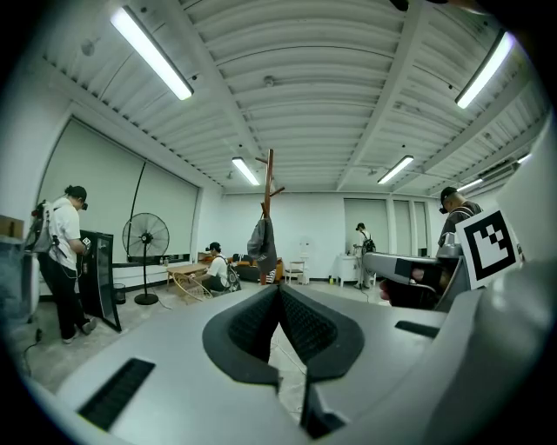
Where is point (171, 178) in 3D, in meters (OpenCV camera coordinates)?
(-3.597, -1.443, 3.555)

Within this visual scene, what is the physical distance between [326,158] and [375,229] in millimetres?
3681

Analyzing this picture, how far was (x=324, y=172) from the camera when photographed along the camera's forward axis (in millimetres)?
4235

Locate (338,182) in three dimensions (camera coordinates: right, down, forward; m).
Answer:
(2.251, -1.527, 4.698)

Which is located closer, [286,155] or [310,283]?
[286,155]

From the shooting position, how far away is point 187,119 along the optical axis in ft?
6.589

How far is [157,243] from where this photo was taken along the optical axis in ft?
7.805

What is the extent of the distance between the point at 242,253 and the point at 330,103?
225.06 inches

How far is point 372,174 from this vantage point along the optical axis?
3173mm

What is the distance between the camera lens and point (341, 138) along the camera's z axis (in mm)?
2620

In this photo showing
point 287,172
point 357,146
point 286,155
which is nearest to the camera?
point 357,146

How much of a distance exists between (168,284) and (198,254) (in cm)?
204.3

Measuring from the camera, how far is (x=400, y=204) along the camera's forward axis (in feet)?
15.652

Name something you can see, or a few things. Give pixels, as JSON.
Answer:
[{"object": "garment", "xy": [262, 242]}]

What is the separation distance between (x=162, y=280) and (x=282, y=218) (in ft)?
15.297

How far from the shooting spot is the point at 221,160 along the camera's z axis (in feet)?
12.077

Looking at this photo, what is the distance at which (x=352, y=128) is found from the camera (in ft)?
7.393

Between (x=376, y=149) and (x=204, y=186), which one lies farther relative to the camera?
(x=204, y=186)
